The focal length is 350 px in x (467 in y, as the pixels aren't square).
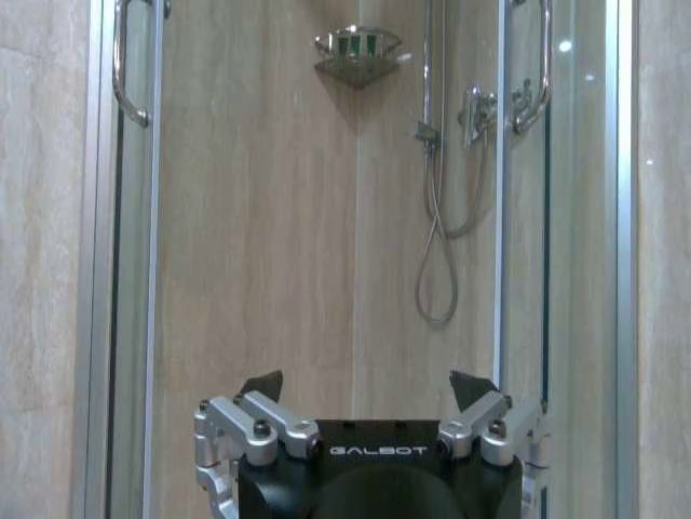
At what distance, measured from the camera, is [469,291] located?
1.035 m

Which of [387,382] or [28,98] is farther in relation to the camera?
[387,382]

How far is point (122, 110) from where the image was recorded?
559mm

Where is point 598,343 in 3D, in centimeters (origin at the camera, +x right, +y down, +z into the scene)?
(55.5, 13.2, 78.3)

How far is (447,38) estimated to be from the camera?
1.123 meters

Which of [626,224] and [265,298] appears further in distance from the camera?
[265,298]

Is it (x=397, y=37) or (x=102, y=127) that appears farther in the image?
(x=397, y=37)

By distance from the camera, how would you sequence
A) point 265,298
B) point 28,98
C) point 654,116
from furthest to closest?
point 265,298 > point 28,98 > point 654,116

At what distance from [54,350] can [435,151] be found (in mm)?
1100

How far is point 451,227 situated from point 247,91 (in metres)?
0.730

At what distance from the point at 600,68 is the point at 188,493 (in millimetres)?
1352

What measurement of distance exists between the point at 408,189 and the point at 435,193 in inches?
4.71

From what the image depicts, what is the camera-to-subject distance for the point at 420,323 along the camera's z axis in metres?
1.165

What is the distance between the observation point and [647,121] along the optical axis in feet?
2.399

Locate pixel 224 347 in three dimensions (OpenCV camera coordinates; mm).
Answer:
(-388, 194, 1099)

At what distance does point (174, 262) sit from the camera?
3.321ft

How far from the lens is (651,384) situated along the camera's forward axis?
70.8cm

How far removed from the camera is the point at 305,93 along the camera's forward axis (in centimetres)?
128.8

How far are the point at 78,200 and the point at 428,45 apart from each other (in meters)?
1.055

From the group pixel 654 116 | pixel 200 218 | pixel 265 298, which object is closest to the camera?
pixel 654 116

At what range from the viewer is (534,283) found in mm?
896

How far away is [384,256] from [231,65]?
0.699 meters

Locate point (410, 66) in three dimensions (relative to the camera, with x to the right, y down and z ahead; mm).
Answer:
(218, -521, 1246)
